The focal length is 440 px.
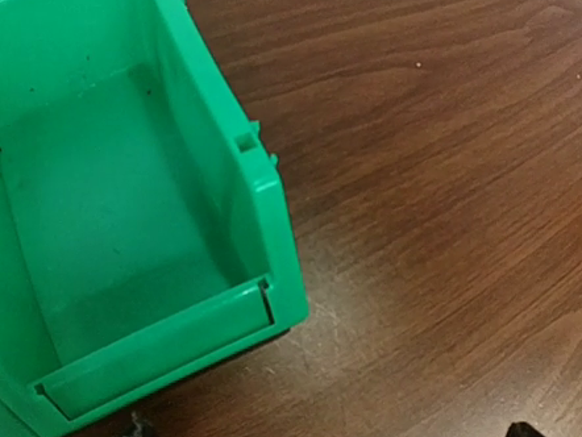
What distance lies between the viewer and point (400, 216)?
0.745 ft

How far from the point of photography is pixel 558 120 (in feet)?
0.882

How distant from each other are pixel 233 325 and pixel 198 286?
0.144 feet

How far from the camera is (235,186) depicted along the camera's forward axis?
0.156m

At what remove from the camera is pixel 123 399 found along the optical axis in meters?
0.152

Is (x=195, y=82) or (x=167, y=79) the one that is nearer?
(x=195, y=82)

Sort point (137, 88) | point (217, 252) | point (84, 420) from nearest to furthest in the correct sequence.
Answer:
point (84, 420) → point (217, 252) → point (137, 88)

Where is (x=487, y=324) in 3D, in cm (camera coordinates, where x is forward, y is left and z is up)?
(21.2, -10.3, -5.6)

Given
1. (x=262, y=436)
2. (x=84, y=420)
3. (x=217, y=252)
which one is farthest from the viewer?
(x=217, y=252)

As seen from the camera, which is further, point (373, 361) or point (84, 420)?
point (373, 361)

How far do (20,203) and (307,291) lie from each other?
0.504 ft

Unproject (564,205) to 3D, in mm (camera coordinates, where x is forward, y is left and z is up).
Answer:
(244, -173, 8)

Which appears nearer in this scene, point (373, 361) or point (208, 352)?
point (208, 352)

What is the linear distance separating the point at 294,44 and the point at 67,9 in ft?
0.446

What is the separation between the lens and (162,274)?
19.9 cm

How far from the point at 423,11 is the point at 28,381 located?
319 mm

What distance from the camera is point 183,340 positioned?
0.154 m

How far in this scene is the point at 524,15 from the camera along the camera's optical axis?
0.306m

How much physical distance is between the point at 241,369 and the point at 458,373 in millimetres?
107

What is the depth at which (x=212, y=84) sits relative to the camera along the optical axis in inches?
5.88

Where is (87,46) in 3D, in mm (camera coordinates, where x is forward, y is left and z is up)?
(202, 106, 88)

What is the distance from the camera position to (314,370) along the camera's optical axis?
0.195 metres

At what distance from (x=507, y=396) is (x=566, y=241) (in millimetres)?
105
